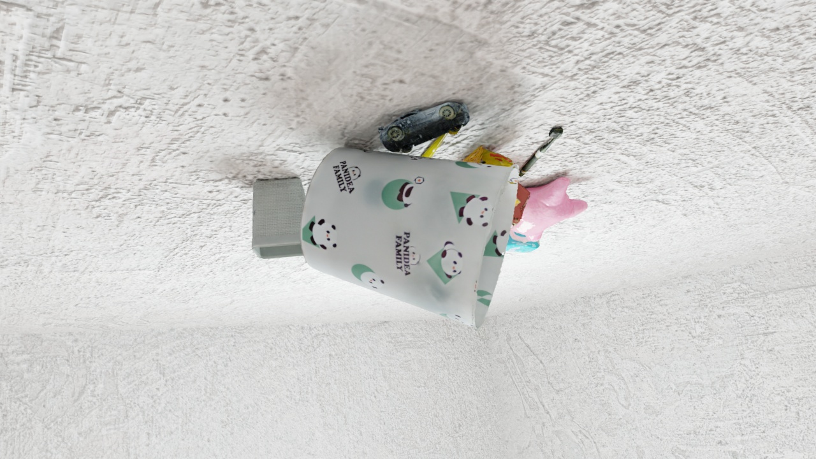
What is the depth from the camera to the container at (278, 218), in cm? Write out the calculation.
Edges: (279, 178), (278, 257)
Physical size across the view ≈ 13.0 cm
Size in the image = √((279 − 278)² + (257 − 178)²) = 79 px
Focal length ≈ 580 px
Distance = focal length × physical size / size in the image = 580 × 13.0 / 79 = 95.4 cm
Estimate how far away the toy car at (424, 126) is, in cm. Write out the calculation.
Edges: (381, 143), (467, 107)
Physical size across the view ≈ 12.0 cm
Size in the image = √((467 − 381)² + (143 − 107)²) = 93 px
Distance = focal length × physical size / size in the image = 580 × 12.0 / 93 = 74.8 cm
